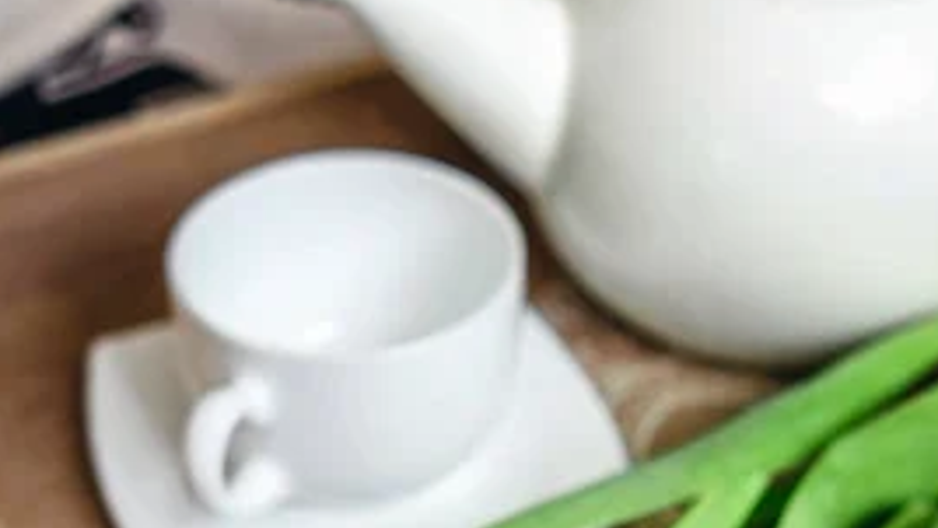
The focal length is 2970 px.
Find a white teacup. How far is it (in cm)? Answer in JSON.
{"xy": [341, 326], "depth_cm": 72.2}
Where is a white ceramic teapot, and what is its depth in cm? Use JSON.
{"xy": [792, 75], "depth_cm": 68.4}
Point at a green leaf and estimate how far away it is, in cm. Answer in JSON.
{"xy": [747, 438], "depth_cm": 66.8}
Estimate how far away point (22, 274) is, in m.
0.771
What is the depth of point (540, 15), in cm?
71.1
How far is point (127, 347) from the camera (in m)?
0.733
